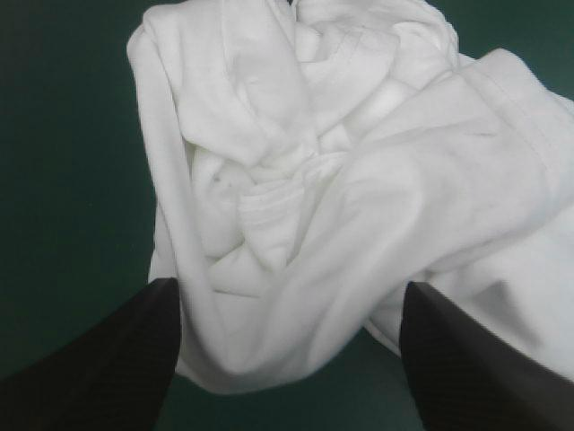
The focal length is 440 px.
- Distance of the creased T-shirt @ x=304, y=170 from the lens? Round it.
- Approx. 6 inches.
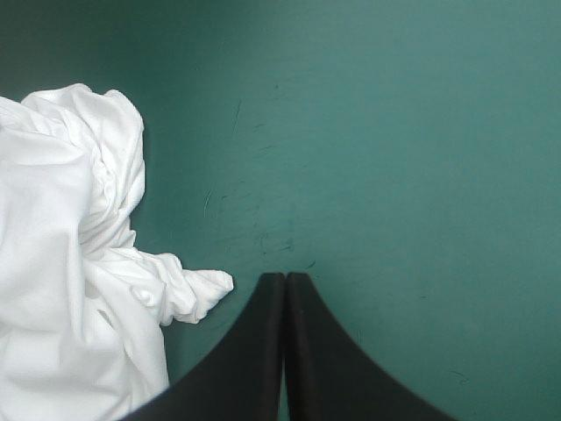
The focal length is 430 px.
- Distance of pixel x=308, y=316 from the lens? Round it.
- Approx. 4 inches.
